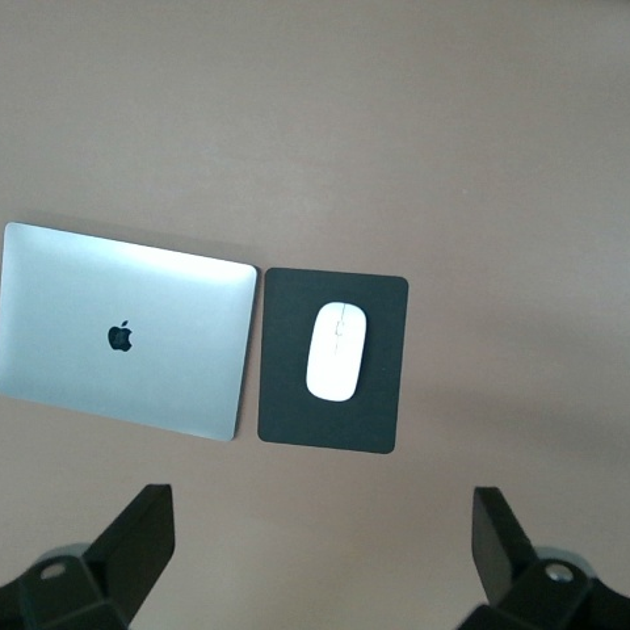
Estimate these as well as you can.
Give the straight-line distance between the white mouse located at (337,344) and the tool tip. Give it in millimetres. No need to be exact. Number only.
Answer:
401
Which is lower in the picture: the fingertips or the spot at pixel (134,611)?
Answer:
the spot at pixel (134,611)
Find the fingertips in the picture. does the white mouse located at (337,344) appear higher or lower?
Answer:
higher
